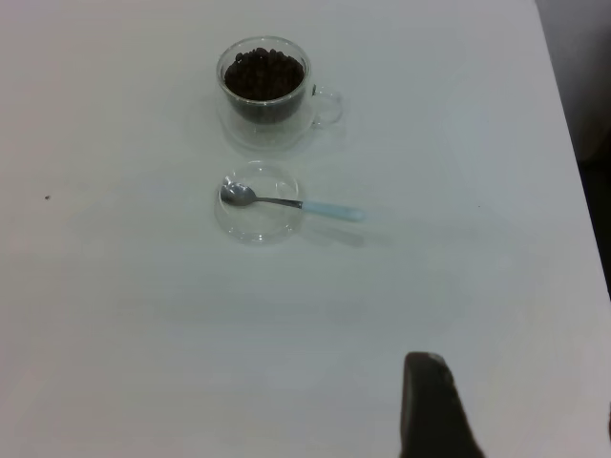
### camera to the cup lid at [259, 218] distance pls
542 mm

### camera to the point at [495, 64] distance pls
639 mm

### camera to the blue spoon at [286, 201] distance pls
549 mm

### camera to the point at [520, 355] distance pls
478 mm

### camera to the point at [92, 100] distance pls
611 mm

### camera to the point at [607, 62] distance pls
924 mm

